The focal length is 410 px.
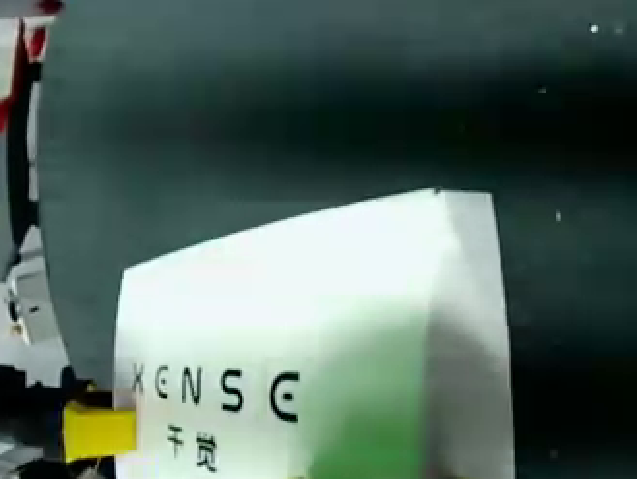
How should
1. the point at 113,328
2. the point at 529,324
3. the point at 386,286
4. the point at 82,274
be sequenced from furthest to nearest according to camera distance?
the point at 82,274, the point at 113,328, the point at 529,324, the point at 386,286

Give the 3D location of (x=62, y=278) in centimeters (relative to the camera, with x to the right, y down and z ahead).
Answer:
(-39.4, 3.7, 53.3)

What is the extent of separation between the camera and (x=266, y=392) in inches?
4.58

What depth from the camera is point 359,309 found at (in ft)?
0.337

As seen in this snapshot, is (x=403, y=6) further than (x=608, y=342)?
Yes

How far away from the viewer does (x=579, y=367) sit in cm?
11.5

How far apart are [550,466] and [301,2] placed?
240 millimetres

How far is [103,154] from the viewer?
14.09 inches

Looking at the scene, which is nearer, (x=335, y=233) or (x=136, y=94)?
(x=335, y=233)

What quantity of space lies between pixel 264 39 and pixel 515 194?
0.152m

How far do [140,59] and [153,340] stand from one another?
0.244 metres

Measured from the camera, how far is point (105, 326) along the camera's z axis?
1.356 ft

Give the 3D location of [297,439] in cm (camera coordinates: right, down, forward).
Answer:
(-0.7, 5.5, 10.4)

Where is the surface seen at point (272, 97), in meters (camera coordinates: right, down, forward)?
(-0.025, -0.073, 0.199)

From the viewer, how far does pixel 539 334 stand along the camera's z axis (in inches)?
4.94

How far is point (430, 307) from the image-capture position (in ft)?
0.305

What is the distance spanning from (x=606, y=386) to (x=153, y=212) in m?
0.299

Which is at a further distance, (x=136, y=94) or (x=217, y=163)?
(x=136, y=94)

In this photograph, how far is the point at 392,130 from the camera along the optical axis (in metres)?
0.157

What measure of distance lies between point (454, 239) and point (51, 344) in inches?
119.57

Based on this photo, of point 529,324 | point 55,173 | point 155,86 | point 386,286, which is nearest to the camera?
point 386,286

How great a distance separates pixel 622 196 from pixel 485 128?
0.174ft

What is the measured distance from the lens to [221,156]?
22.9 cm
